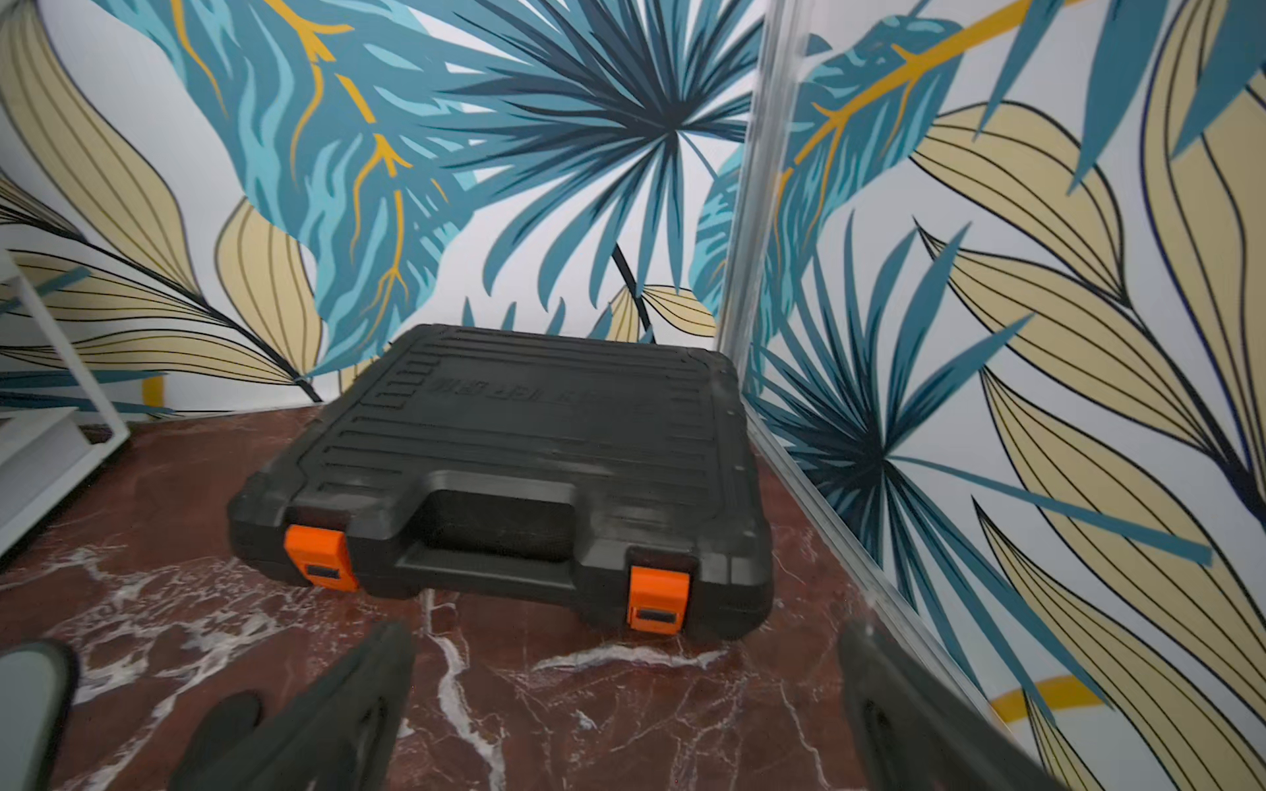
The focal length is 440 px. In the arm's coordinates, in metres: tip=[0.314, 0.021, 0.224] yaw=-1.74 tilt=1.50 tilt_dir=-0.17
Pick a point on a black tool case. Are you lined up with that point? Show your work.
Black tool case: at (534, 439)
Spot straight below the gripper: below the image
Gap right in the image ≈ -0.069 m
Gap up in the image ≈ 0.229 m
Image right, in the arm's axes = (cos(yaw), sin(yaw)) = (cos(-1.74), sin(-1.74)) = (-0.168, -0.986)
Image up, in the arm's axes = (-sin(yaw), cos(yaw)) = (0.986, -0.168)
Move = gap right × image right + gap up × image up = -0.069 × (-0.168, -0.986) + 0.229 × (0.986, -0.168) = (0.237, 0.030) m
New position = tip + move = (0.314, 0.021) + (0.237, 0.030) = (0.551, 0.051) m
Distance to move = √(0.237² + 0.030²) = 0.239 m
Lined up (within 0.02 m)? 0.239 ≥ 0.02, so no
